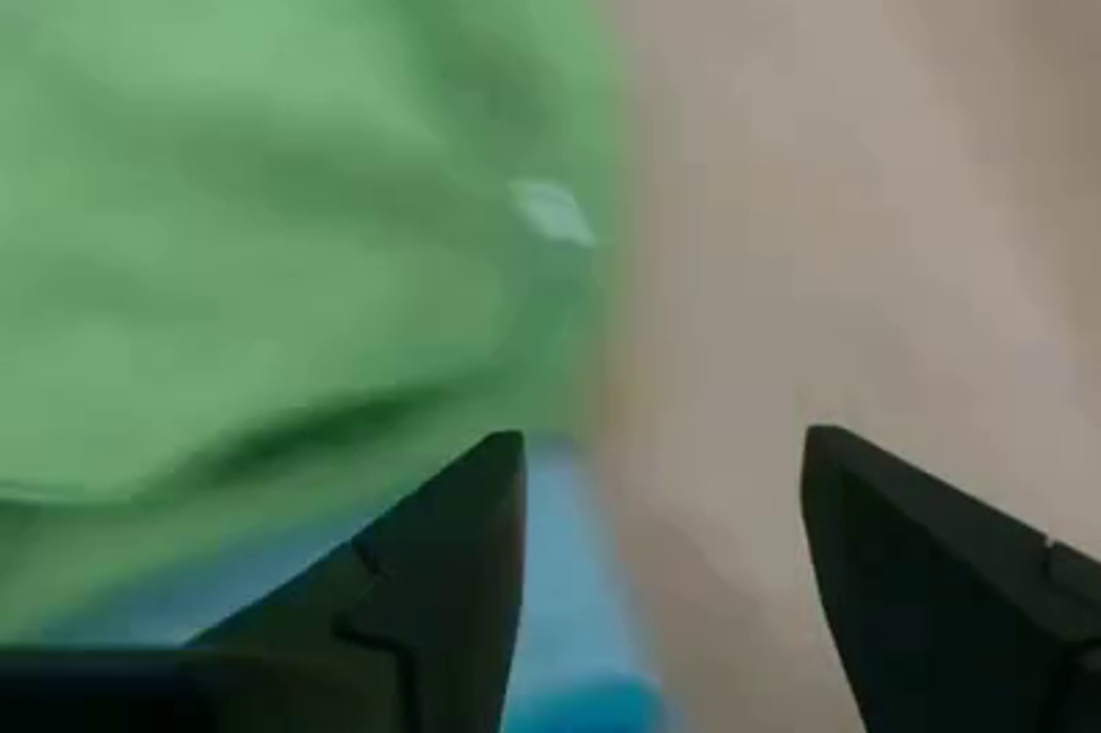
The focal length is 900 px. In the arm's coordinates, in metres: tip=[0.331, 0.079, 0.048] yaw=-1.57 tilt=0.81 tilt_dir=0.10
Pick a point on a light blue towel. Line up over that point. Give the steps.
Light blue towel: at (582, 698)
Where the gripper would land: (670, 552)
Gap right in the picture ≈ -0.015 m
Gap up in the picture ≈ -0.025 m
Picture right, in the arm's axes = (cos(yaw), sin(yaw)) = (cos(-1.57), sin(-1.57)) = (0.001, -1.000)
Picture up, in the arm's axes = (-sin(yaw), cos(yaw)) = (1.000, 0.001)
Move = gap right × picture right + gap up × picture up = -0.015 × (0.001, -1.000) + (-0.025) × (1.000, 0.001) = (-0.025, 0.015) m
New position = tip + move = (0.331, 0.079) + (-0.025, 0.015) = (0.306, 0.094) m
Distance to move = √((-0.025)² + 0.015²) = 0.029 m
Already lined up (within 0.02 m)? 0.029 ≥ 0.02, so no
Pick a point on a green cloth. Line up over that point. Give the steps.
Green cloth: at (175, 70)
Where the gripper would land: (670, 552)
Gap right in the picture ≈ -0.117 m
Gap up in the picture ≈ 0.117 m
Picture right, in the arm's axes = (cos(yaw), sin(yaw)) = (cos(-1.57), sin(-1.57)) = (0.001, -1.000)
Picture up, in the arm's axes = (-sin(yaw), cos(yaw)) = (1.000, 0.001)
Move = gap right × picture right + gap up × picture up = -0.117 × (0.001, -1.000) + 0.117 × (1.000, 0.001) = (0.117, 0.117) m
New position = tip + move = (0.331, 0.079) + (0.117, 0.117) = (0.448, 0.196) m
Distance to move = √(0.117² + 0.117²) = 0.165 m
Already lined up (within 0.02 m)? 0.165 ≥ 0.02, so no
